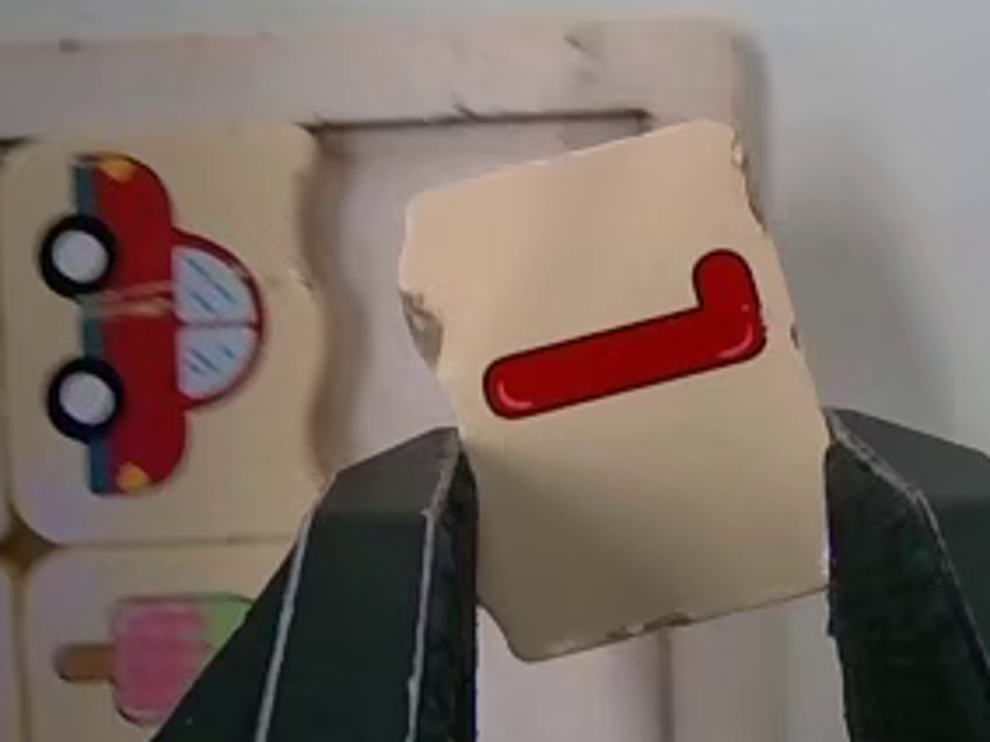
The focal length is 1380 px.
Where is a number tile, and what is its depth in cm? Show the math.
Location: (596, 299)
Endpoints: (560, 159), (681, 619)
Apparent size = sqrt((681 - 560)^2 + (619 - 159)^2) = 476 px
Physical size: about 3.4 cm
Depth = focal length * physical size / apparent size = 1380 * 3.4 / 476 = 9.9 cm
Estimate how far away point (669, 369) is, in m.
0.10
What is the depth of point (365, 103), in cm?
12.2
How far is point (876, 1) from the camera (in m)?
0.12
